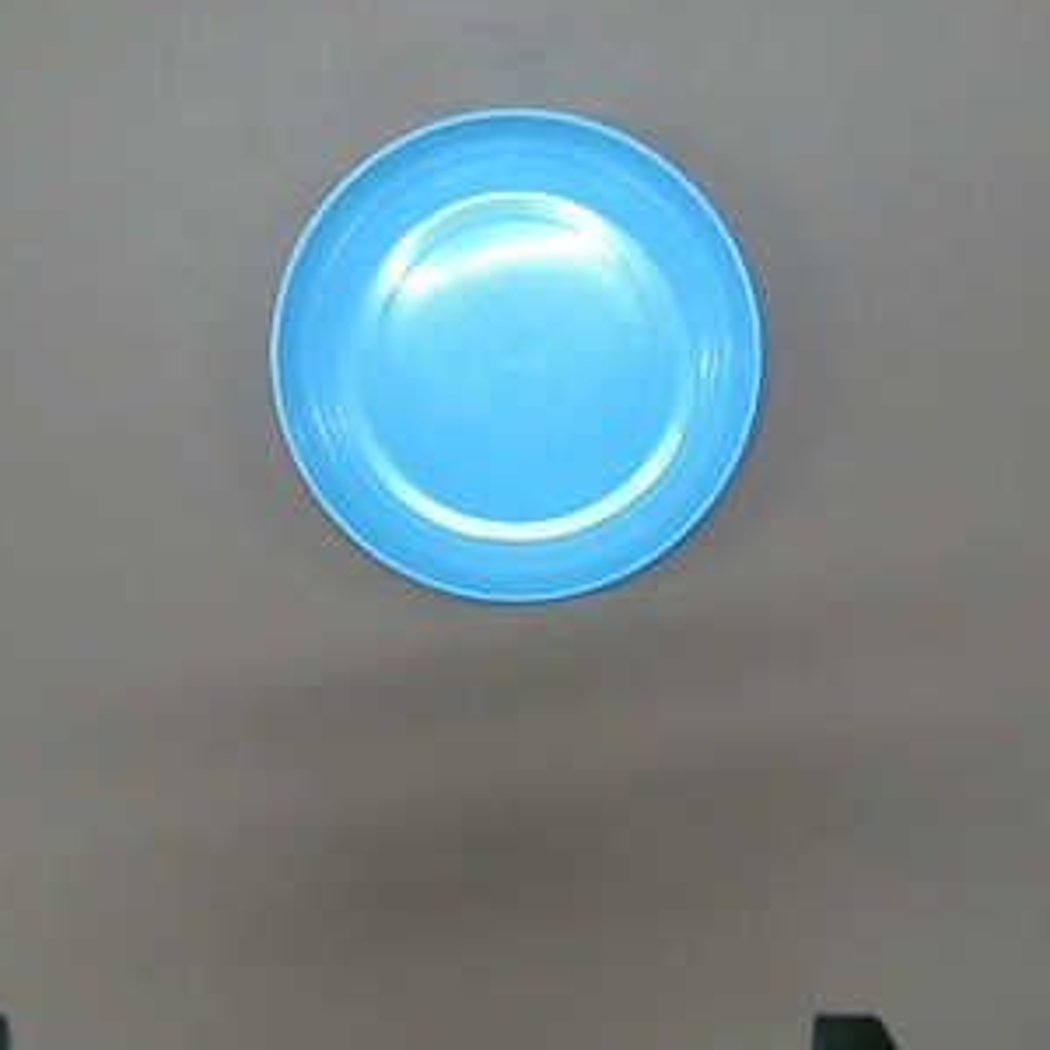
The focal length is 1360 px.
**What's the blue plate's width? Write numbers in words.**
Twenty centimetres.

